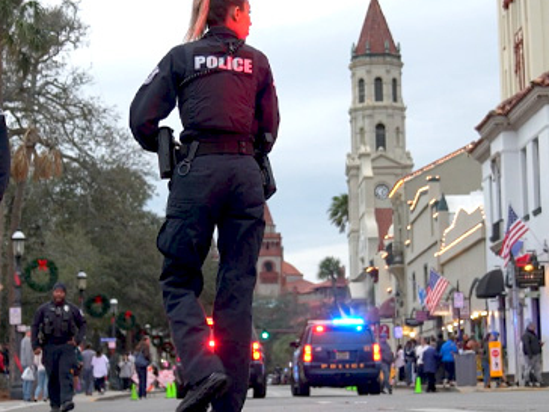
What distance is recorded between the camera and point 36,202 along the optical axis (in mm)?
48011

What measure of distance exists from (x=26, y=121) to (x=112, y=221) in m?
5.25

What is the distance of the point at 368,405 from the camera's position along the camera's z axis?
13356mm

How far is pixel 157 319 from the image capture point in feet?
217

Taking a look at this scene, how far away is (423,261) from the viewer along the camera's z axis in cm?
7125

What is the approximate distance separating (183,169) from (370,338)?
27066mm

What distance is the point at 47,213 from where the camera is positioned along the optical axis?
48.8 m

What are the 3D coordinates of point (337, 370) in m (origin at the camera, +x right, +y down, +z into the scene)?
(1.21, 3.17, 33.45)

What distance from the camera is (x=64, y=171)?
42.2 metres

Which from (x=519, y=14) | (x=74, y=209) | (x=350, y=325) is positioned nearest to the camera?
(x=350, y=325)

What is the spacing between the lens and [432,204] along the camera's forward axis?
6631 cm

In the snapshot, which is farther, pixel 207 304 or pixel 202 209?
pixel 207 304

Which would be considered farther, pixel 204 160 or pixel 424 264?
pixel 424 264

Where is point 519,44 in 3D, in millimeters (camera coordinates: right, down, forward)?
(8458, -5570, 59654)

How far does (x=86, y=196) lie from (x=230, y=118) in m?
39.0

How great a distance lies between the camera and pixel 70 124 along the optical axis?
139 feet

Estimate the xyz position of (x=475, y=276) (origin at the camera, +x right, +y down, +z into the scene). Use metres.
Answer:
(6.13, 2.16, 52.65)

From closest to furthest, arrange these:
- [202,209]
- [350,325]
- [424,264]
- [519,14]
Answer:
[202,209]
[350,325]
[519,14]
[424,264]

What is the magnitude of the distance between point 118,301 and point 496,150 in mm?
17647

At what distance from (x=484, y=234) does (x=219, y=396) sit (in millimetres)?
44228

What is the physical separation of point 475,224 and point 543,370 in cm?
1340

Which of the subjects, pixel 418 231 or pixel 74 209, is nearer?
pixel 74 209

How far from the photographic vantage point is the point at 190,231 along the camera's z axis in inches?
273
